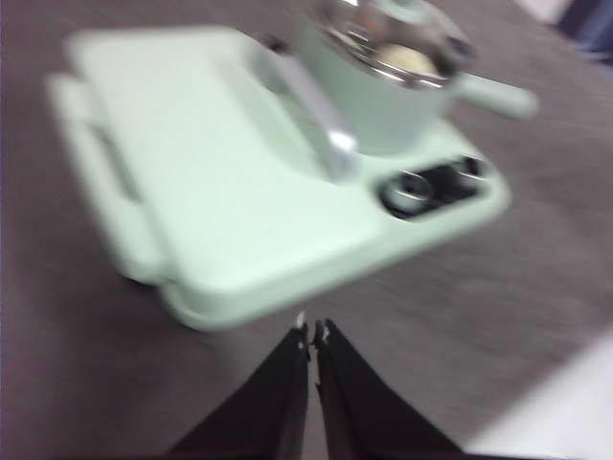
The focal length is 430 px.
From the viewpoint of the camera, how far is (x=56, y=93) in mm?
336

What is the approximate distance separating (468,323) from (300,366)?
34.3 cm

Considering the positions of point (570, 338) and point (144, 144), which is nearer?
point (144, 144)

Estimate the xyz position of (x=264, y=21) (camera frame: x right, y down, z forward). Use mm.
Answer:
(-68, -293, 613)

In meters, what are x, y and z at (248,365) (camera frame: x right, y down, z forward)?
(-0.049, 0.102, 0.329)

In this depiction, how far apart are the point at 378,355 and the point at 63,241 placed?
0.891 feet

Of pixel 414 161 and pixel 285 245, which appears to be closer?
pixel 285 245

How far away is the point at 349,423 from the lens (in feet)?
0.252

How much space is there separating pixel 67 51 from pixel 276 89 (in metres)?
0.267

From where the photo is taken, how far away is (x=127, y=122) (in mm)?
322

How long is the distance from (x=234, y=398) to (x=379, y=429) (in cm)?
2.8

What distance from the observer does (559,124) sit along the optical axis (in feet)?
2.159

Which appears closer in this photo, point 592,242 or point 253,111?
point 253,111

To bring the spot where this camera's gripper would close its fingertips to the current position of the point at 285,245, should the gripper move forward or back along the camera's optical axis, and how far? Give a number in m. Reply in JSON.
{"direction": "forward", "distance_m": 0.169}

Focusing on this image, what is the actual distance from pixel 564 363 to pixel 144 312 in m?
0.373

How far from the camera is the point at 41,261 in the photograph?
0.336 metres

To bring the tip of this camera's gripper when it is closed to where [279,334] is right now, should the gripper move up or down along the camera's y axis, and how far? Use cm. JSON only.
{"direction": "down", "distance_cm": 5.5}

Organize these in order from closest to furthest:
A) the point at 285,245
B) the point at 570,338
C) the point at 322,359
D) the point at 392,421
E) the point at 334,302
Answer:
the point at 392,421 < the point at 322,359 < the point at 285,245 < the point at 334,302 < the point at 570,338

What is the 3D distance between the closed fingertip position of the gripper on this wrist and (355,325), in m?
0.257

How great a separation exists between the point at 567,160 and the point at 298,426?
63.0 centimetres

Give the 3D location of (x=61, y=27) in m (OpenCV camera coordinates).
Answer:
(-0.285, -0.230, 0.493)

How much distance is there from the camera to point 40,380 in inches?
11.41

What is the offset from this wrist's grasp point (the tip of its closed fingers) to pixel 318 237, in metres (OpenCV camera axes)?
(0.002, -0.025, 0.179)

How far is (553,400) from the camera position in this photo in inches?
14.89

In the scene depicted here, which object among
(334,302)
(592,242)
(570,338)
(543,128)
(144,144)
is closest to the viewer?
(144,144)

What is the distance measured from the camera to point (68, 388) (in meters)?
0.291

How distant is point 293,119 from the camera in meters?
0.364
